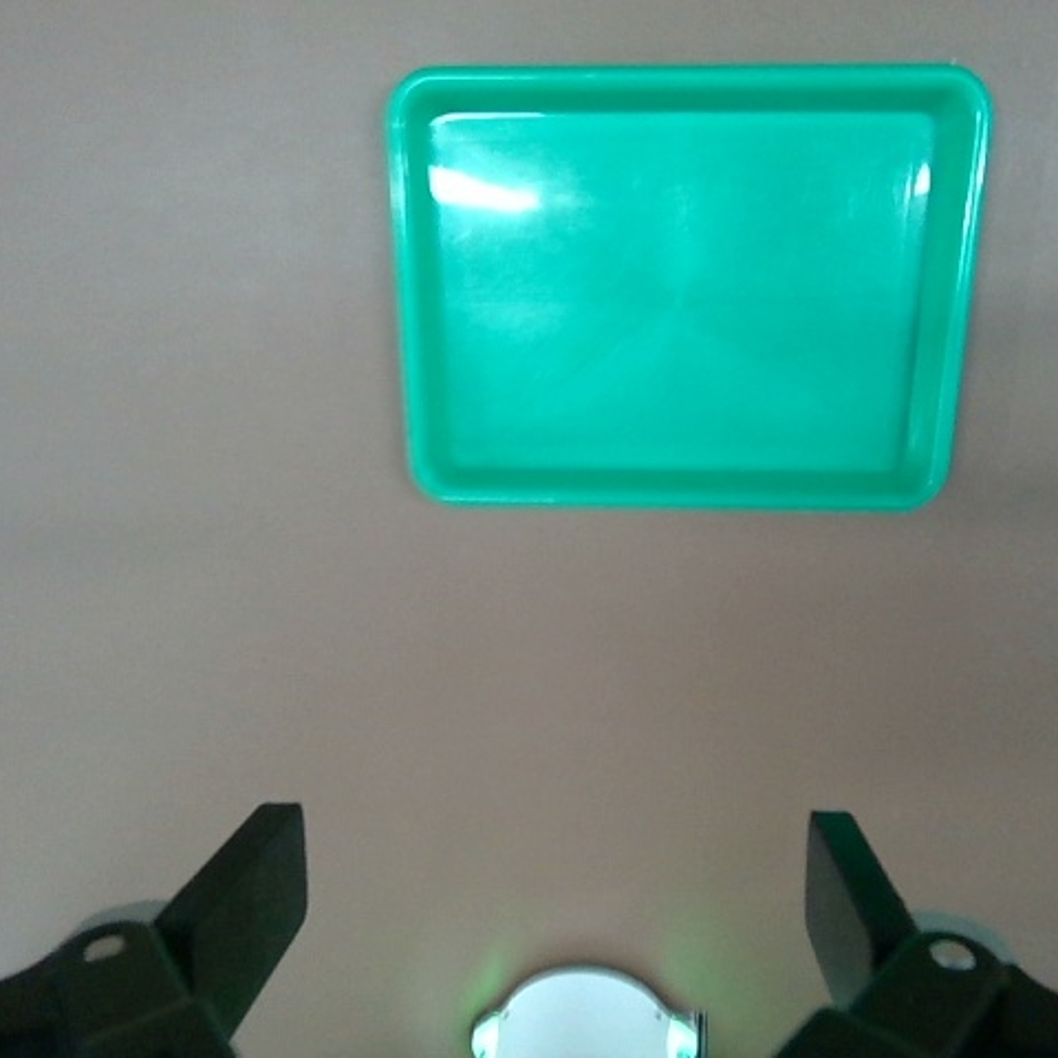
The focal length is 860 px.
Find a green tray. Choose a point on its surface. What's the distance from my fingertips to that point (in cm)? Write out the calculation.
Where the fingertips would meet: pixel (557, 861), depth ≈ 16.4 cm
Green tray: pixel (684, 285), depth ≈ 52.3 cm
Forward = object depth - fingertip depth = 52.3 - 16.4 = 35.9 cm
Right of the fingertips ≈ 5.5 cm
Down from the fingertips ≈ -21.7 cm
Total distance = √(forward² + right² + down²) = √(35.9² + 5.5² + (-21.7)²) = 42.3 cm
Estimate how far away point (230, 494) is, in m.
0.577
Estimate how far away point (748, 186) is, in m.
0.504
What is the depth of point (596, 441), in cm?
55.8
